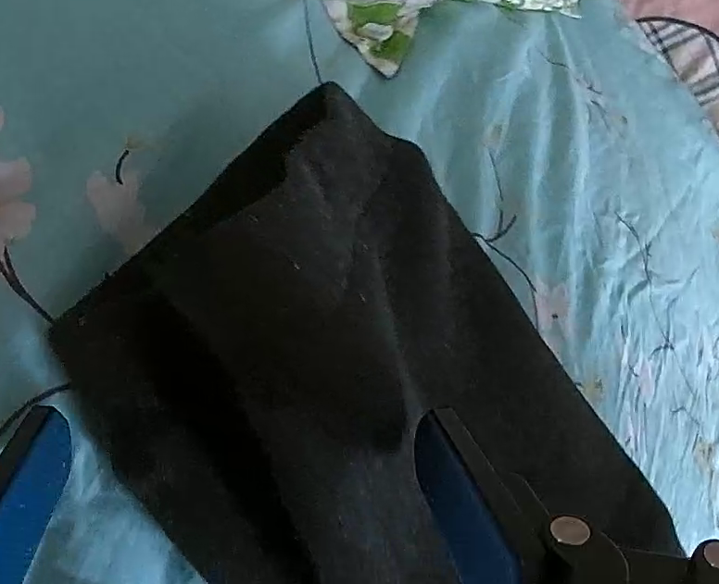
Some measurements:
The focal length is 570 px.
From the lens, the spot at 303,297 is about 13 cm away.
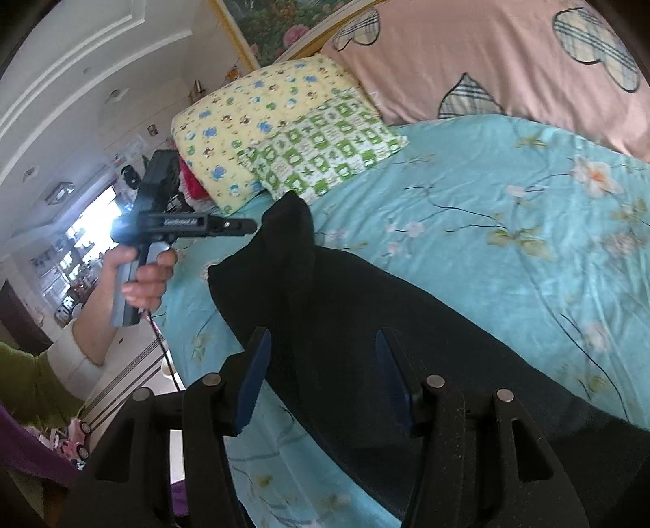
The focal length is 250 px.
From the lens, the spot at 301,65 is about 54 cm away.
